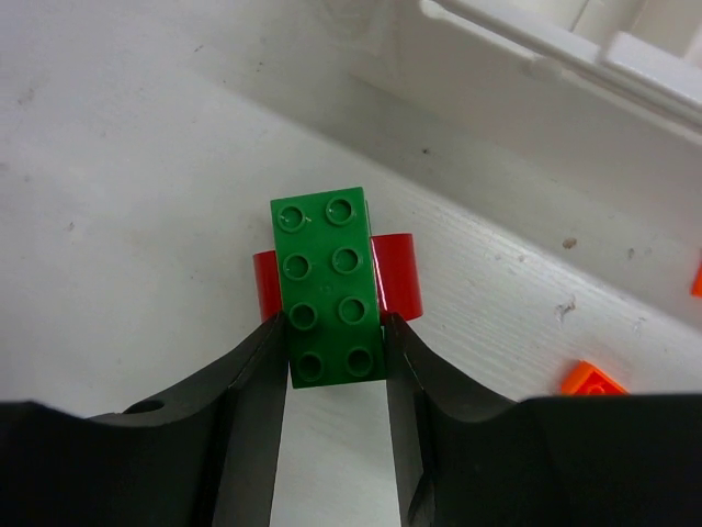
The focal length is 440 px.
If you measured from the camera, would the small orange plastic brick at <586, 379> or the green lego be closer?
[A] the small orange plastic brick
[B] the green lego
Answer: [B] the green lego
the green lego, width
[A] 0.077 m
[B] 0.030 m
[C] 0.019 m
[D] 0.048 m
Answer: [B] 0.030 m
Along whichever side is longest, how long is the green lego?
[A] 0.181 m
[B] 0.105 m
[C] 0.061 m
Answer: [C] 0.061 m
